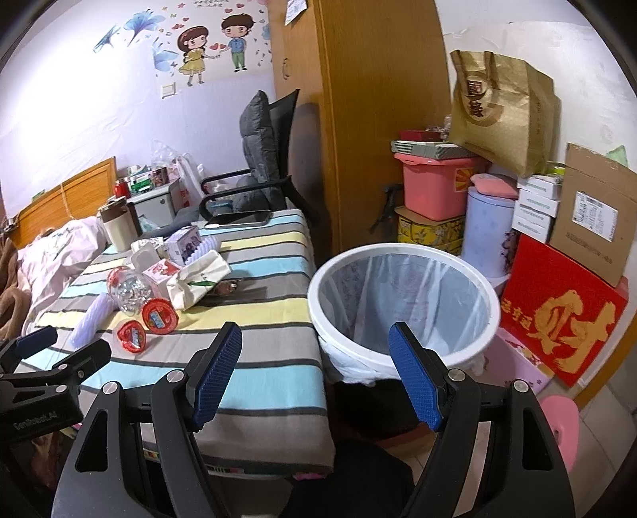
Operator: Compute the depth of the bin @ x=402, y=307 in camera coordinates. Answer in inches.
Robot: It's roughly 15.3 in from the lens.
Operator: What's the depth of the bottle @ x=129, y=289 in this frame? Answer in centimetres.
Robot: Depth: 26.0 cm.
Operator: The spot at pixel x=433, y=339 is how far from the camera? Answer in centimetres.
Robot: The spot at pixel x=433, y=339 sits about 37.6 cm away.
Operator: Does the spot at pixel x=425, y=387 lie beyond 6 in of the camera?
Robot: no
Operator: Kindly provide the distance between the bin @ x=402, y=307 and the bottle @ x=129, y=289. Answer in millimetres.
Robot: Approximately 417 mm.
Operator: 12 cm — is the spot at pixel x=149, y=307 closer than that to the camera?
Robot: no
